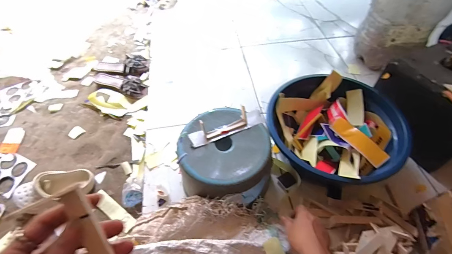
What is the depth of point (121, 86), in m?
1.059
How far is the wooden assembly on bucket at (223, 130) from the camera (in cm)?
61.9
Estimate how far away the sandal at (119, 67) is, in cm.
115.4
